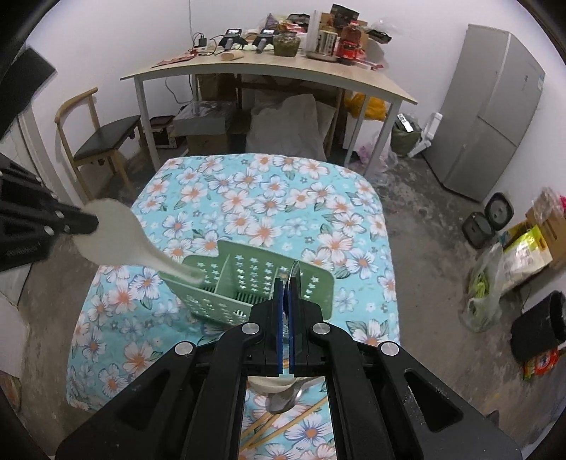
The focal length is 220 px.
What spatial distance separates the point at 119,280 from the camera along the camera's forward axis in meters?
0.303

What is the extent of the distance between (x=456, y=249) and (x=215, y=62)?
5.433ft

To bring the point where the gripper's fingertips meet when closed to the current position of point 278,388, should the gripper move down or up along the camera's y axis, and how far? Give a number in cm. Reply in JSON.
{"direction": "down", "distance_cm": 16.0}

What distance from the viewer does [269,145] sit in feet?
4.019

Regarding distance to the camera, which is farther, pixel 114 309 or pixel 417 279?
pixel 417 279

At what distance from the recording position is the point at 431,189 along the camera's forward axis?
151.7 cm

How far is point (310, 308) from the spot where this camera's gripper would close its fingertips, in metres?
0.037

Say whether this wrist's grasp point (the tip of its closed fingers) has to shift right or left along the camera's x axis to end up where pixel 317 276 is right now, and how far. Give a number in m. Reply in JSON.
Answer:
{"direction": "right", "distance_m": 0.031}

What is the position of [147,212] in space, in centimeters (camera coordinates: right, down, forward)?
(-31.1, -4.3, 40.5)

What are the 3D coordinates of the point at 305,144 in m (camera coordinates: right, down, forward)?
(0.105, -0.569, 1.338)

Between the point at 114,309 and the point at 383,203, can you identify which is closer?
the point at 114,309

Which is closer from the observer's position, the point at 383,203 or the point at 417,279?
the point at 417,279

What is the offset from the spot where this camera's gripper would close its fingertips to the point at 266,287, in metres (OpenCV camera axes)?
(-0.033, 0.042, 0.170)

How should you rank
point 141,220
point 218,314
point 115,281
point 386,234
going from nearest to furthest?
point 218,314, point 115,281, point 141,220, point 386,234

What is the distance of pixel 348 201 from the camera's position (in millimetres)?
489

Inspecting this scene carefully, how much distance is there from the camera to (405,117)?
4.907ft

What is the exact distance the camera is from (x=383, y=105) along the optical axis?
1383mm

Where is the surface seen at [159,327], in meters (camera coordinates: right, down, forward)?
(-0.206, 0.151, 0.275)

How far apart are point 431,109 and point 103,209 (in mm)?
2410

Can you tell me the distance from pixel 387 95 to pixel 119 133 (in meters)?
1.237

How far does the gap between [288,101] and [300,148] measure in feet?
1.094

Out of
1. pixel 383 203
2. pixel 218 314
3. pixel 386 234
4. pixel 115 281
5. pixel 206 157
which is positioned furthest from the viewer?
pixel 383 203

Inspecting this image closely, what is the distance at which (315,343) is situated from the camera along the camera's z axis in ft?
0.240

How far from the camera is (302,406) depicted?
0.772 ft

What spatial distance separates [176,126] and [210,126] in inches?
7.58

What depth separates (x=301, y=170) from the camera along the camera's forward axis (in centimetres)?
51.9

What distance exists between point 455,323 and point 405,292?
0.372 metres
